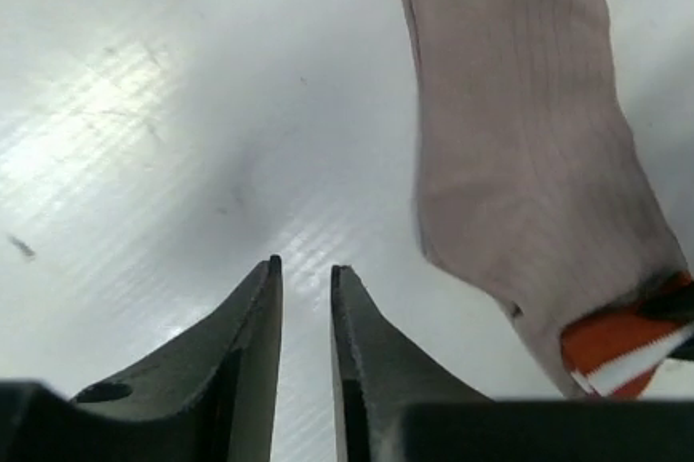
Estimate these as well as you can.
Q: How far should you strafe to line up with the grey-brown ribbed fabric sock? No need to be exact.
A: Right: 9 centimetres.
Q: how far in front of the tool tip is the grey-brown ribbed fabric sock, along the approach
No need to be exact.
A: 9 centimetres.
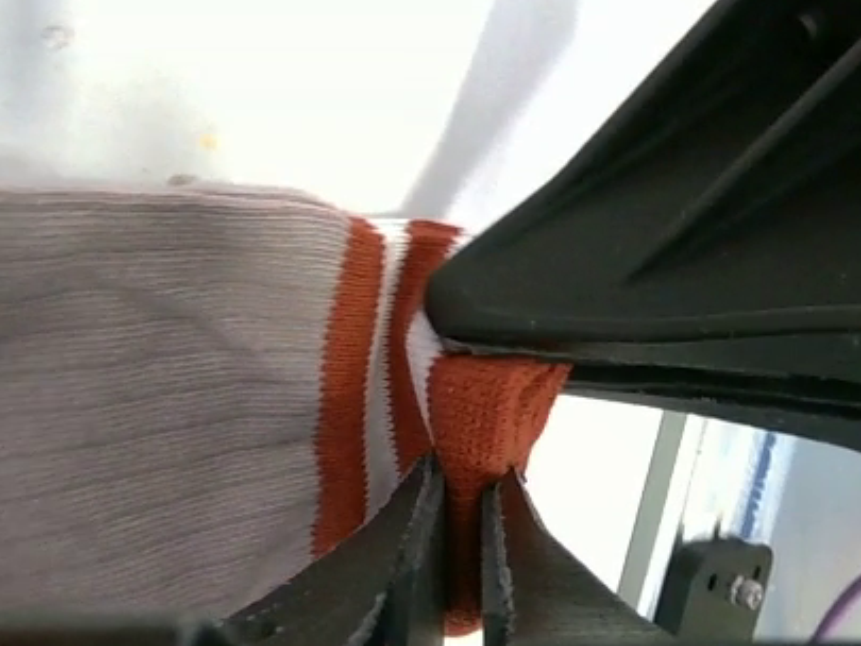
Q: How far should you strafe to line up with the sock located at (x=126, y=402)? No need to be exact.
A: Left: 5 centimetres.
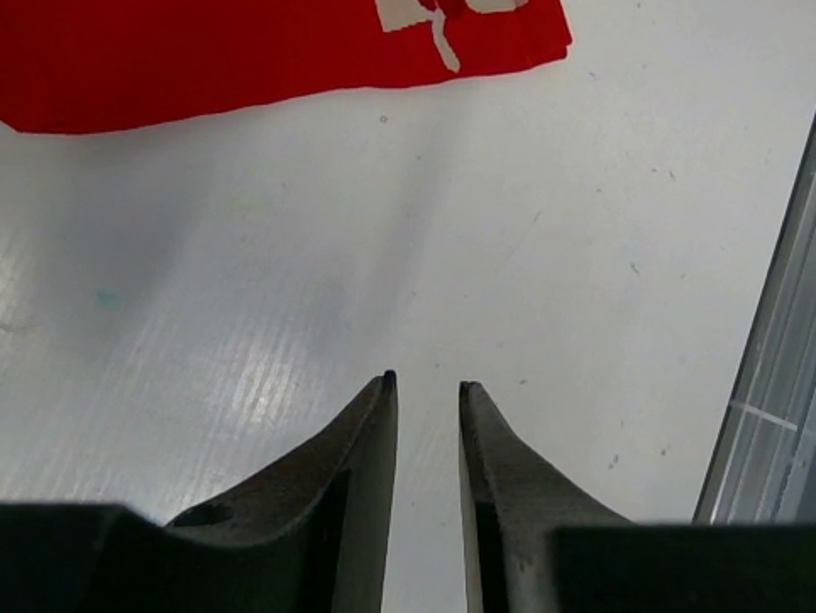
Q: How far should you strafe to line up with the sock? No need to be exact.
A: Left: 12 centimetres.
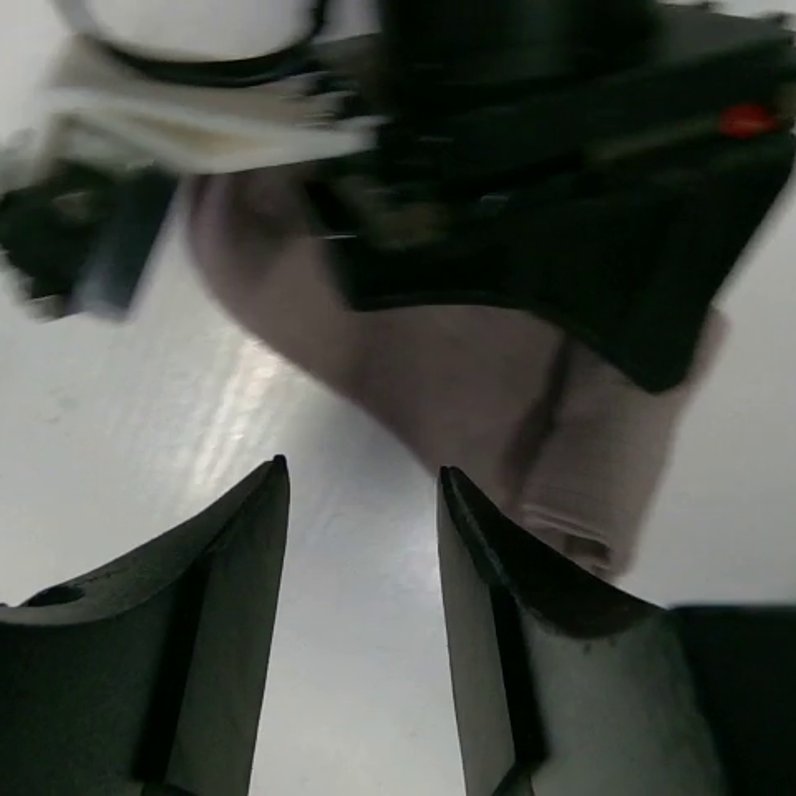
Q: How far should you strafe to line up with the grey-brown ribbed fabric sock? No need to be exact.
A: Right: 4 centimetres.
